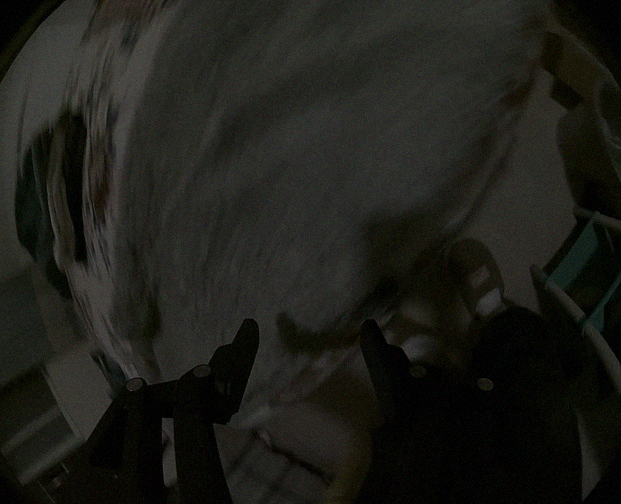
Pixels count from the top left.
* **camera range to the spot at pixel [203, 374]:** 3.1in.
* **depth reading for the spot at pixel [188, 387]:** 2.7in.
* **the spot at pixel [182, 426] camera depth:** 2.1in.
